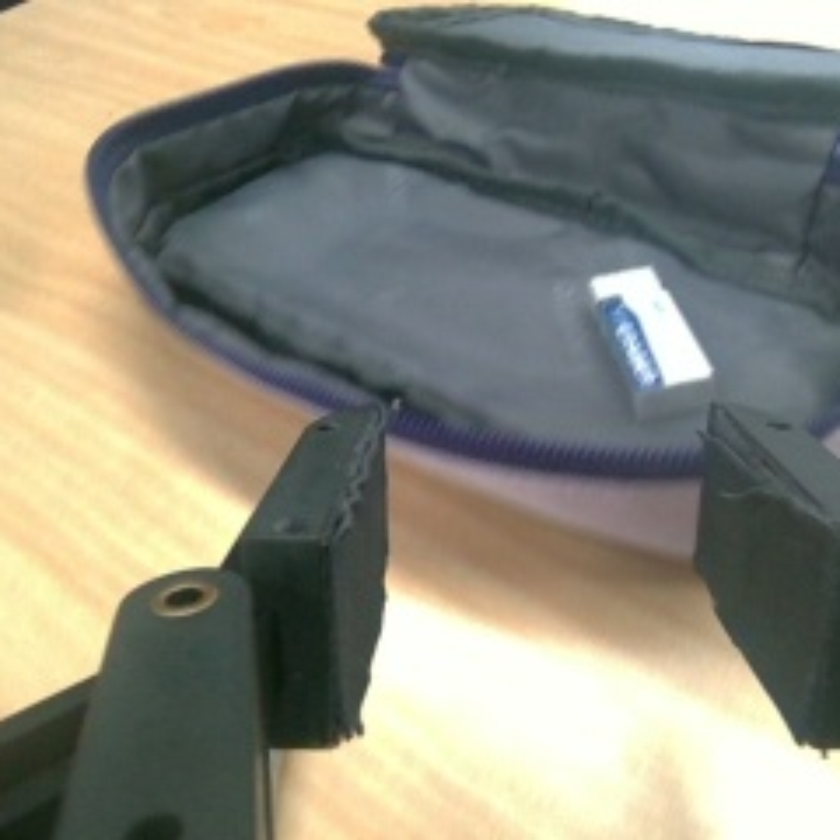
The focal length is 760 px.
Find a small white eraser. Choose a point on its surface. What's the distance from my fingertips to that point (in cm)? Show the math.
Where the fingertips would meet: at (541, 463), depth ≈ 11.2 cm
Small white eraser: at (638, 320), depth ≈ 18.5 cm
Forward = object depth − fingertip depth = 18.5 − 11.2 = 7.3 cm
Right of the fingertips ≈ 2.9 cm
Down from the fingertips ≈ -3.0 cm
Distance = √(forward² + right² + down²) = √(7.3² + 2.9² + (-3.0)²) = 8.4 cm
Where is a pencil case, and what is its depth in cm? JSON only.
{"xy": [365, 218], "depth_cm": 24.3}
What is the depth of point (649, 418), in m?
0.176
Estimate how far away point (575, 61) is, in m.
0.229
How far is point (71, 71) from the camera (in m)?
0.372
